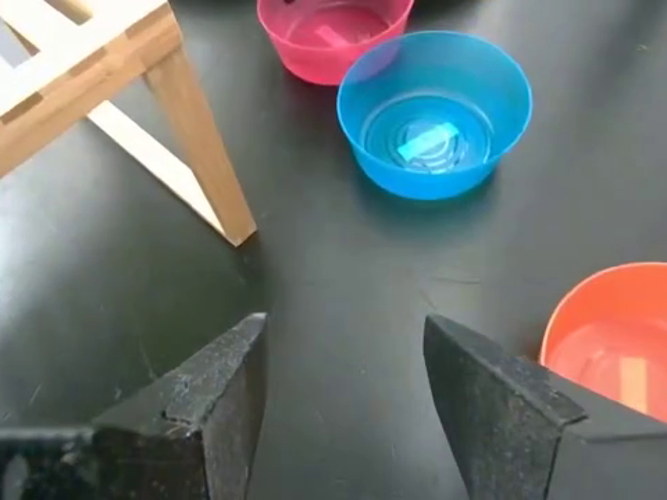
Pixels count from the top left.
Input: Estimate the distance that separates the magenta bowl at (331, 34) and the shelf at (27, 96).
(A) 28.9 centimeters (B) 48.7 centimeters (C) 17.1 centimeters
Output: (A) 28.9 centimeters
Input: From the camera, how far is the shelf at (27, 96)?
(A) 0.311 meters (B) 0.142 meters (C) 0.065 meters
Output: (B) 0.142 meters
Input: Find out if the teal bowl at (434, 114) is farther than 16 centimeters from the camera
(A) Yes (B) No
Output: (A) Yes
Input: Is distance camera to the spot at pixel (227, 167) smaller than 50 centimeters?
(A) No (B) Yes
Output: (B) Yes
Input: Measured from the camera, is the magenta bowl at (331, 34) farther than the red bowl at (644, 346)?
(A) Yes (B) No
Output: (A) Yes
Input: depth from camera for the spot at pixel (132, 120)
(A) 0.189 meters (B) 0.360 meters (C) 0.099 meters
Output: (B) 0.360 meters
